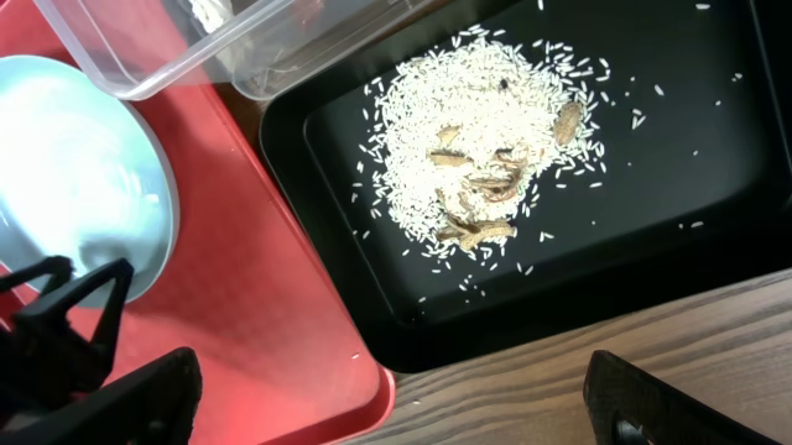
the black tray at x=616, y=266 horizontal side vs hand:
right
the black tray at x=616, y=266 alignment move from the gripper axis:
right 13.8 cm, then down 5.7 cm
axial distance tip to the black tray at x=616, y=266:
14.3 cm
